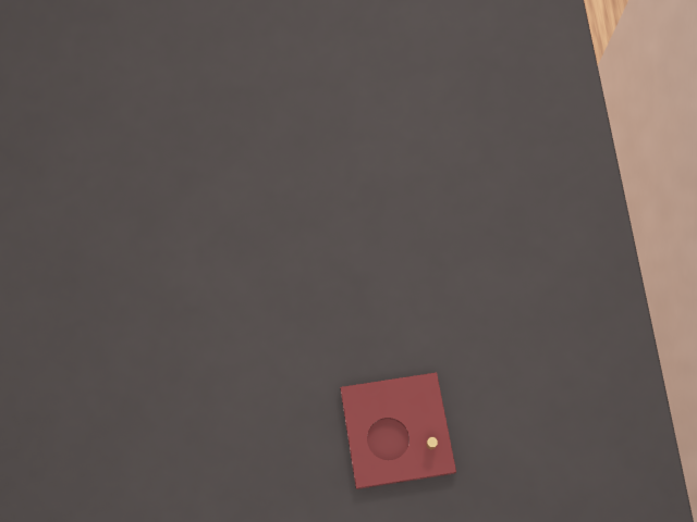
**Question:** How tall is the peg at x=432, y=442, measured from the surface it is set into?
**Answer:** 0.012 metres

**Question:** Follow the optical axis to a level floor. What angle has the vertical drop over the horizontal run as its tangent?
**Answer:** 69 degrees

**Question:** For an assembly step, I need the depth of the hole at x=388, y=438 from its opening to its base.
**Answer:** 0.005 metres

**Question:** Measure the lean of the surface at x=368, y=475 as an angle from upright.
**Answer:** 90 degrees

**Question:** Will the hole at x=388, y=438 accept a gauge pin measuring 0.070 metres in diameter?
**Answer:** no

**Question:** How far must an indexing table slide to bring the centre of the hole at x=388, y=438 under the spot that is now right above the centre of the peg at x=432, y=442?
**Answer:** 0.036 metres

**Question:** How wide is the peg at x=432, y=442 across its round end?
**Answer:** 0.008 metres

